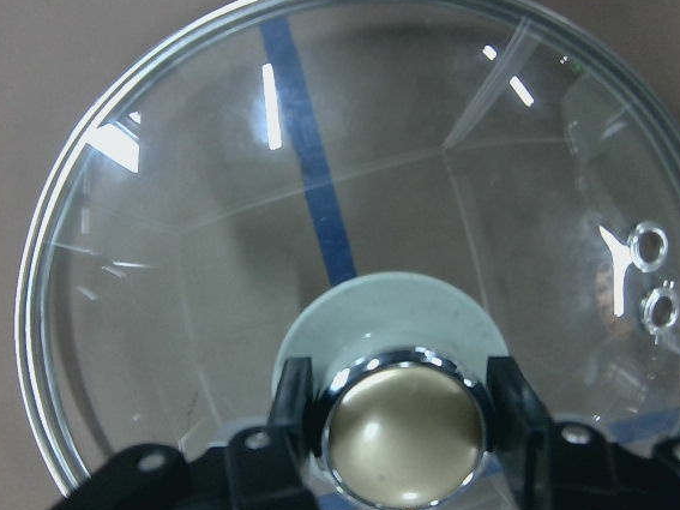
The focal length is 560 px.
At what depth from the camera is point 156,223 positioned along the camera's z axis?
0.201 meters

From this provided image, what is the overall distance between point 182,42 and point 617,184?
0.156 metres

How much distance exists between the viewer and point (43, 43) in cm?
19.0

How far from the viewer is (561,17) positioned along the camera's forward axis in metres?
0.181

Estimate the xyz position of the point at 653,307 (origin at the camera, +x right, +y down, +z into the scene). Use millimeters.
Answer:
(114, 19, 200)

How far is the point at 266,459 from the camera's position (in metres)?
0.102

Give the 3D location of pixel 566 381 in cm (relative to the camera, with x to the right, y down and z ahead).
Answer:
(8.5, 4.7, 20.8)

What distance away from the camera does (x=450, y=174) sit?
0.635ft

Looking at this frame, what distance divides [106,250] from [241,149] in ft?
0.201

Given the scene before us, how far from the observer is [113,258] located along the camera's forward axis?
8.04 inches

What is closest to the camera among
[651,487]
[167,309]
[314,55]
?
[651,487]

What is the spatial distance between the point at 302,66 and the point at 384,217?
0.058m

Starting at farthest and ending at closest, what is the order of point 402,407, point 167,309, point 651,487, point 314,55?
point 167,309 > point 314,55 > point 402,407 > point 651,487

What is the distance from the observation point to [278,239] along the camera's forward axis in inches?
7.90

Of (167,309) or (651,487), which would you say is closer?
(651,487)

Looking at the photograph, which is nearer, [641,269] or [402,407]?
[402,407]

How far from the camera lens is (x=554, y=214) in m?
0.195

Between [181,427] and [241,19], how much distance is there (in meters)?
0.149

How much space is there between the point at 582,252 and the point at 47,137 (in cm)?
19.1

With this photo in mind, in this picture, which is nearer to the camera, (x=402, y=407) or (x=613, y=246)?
(x=402, y=407)

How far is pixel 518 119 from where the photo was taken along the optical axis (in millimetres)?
189

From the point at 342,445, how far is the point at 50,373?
0.132 meters

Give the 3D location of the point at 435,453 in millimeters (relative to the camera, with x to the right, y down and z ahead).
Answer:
(23, 48, 136)
